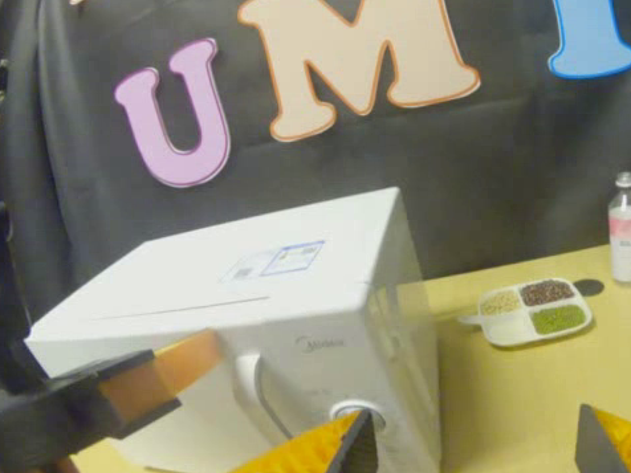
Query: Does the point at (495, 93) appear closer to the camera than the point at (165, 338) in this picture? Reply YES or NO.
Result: NO
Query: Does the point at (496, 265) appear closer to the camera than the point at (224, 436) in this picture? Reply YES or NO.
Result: NO
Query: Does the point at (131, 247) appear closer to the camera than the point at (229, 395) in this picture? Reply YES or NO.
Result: NO
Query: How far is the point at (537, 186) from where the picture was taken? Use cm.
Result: 60.3 centimeters
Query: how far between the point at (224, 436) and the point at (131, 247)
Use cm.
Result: 68.2 centimeters
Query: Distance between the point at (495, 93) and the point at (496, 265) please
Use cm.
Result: 33.6 centimeters
